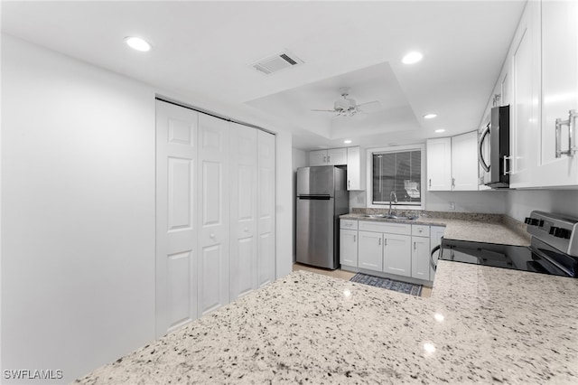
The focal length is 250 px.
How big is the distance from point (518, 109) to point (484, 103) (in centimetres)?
125

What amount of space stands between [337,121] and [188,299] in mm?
2965

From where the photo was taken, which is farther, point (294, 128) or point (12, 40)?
point (294, 128)

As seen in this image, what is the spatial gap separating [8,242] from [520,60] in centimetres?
266

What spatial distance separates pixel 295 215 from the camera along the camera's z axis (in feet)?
14.8

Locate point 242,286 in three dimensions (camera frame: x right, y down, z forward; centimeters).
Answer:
(-50, 102, 267)

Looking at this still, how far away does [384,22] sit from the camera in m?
1.17

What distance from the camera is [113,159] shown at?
1671 mm

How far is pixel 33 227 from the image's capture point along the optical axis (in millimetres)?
1353

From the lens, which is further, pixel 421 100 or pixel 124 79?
pixel 421 100

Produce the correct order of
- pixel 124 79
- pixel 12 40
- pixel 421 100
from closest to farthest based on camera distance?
pixel 12 40, pixel 124 79, pixel 421 100

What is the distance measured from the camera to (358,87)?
257 centimetres

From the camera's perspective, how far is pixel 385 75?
231 centimetres

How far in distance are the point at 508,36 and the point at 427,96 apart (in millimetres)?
766

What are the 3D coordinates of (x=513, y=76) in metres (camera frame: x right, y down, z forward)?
(1.13, -0.59, 1.25)

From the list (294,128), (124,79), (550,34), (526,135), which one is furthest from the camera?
(294,128)

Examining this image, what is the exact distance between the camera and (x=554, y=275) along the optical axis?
1114mm

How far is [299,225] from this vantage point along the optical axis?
433 centimetres

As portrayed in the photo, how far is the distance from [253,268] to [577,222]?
8.23ft

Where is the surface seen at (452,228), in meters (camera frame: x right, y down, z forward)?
(1.85, 0.40, 2.80)

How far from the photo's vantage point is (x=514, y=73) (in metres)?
1.24

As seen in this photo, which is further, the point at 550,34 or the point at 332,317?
the point at 550,34

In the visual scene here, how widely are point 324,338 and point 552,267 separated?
1413 millimetres
